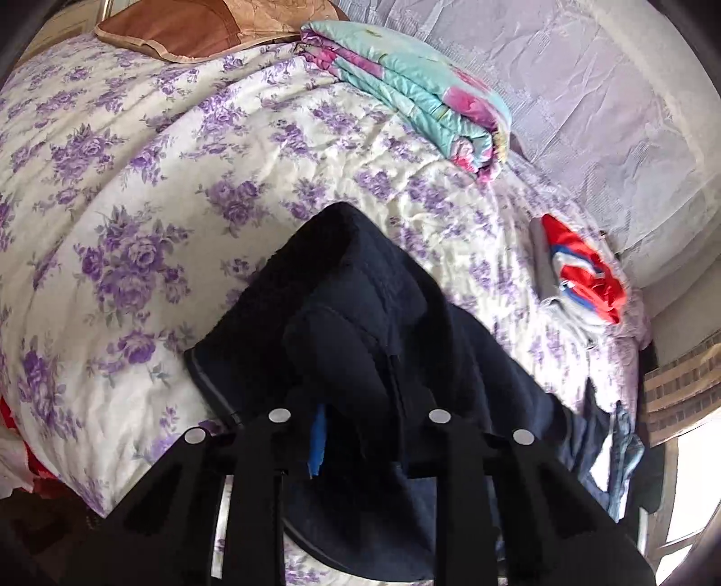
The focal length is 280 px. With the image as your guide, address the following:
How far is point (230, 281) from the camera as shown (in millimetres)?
152

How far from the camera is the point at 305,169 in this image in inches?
8.94

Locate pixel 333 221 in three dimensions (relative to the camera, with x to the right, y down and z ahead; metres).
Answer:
(-0.014, -0.044, 0.157)

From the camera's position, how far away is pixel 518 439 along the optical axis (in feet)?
0.210

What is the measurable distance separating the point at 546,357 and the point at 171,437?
43.3 cm

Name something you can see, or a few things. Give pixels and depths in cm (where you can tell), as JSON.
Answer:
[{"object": "brown pillow", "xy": [189, 27]}, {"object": "floral bedspread", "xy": [149, 180], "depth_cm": 14.2}]

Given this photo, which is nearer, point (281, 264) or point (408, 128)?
point (281, 264)

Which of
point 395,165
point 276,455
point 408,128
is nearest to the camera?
point 276,455

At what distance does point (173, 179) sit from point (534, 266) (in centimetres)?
52.9

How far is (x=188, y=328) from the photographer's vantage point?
0.126 m

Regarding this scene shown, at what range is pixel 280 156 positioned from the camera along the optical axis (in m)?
0.217

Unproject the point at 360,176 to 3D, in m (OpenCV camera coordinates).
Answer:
(0.003, -0.121, 0.264)

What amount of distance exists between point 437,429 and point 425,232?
0.756ft

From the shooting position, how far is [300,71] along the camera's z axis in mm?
310

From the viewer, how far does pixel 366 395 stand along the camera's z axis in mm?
96

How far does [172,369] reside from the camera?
113mm

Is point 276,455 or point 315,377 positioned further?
point 315,377
